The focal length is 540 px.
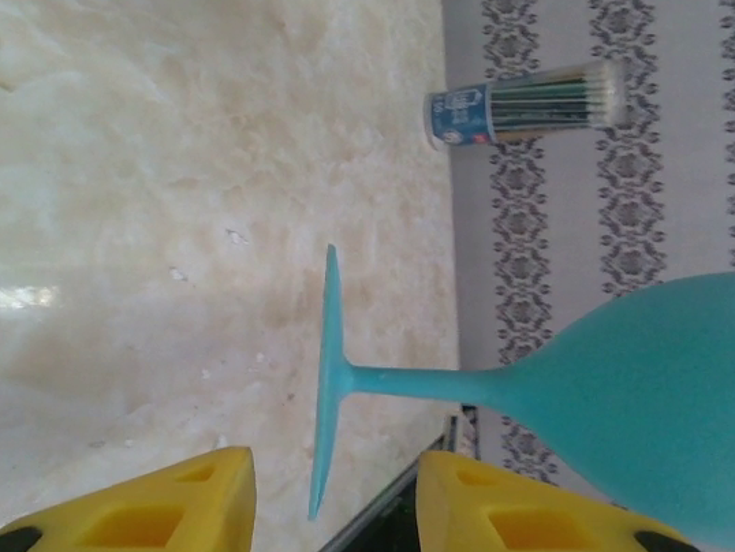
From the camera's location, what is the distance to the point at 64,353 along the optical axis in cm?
20.2

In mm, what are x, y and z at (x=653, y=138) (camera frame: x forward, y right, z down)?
(666, 343, -165)

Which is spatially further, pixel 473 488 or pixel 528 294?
pixel 528 294

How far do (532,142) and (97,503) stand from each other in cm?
73.3

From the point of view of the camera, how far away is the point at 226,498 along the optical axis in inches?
2.80

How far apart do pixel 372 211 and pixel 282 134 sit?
14.3 cm

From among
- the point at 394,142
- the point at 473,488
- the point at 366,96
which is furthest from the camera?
the point at 394,142

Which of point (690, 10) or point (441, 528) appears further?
point (690, 10)

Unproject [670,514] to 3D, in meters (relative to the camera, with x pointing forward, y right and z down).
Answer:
(0.116, 0.064, 0.050)

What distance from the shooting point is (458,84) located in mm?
763

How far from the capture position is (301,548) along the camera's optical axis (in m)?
0.349

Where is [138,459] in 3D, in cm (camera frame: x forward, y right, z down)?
(23.3, -10.3, 8.2)

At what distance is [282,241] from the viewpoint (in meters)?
0.344

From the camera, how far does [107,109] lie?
0.226 meters

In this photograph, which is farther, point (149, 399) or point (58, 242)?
point (149, 399)

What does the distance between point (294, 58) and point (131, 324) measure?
0.225 m

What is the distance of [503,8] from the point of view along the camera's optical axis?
734 mm

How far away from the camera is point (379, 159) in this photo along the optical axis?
1.613ft

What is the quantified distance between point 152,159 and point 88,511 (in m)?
0.212

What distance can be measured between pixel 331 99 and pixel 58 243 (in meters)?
0.263

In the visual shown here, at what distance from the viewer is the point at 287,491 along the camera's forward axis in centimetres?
33.9

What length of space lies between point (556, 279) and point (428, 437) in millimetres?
281

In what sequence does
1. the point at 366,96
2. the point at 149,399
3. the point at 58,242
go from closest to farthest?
the point at 58,242
the point at 149,399
the point at 366,96
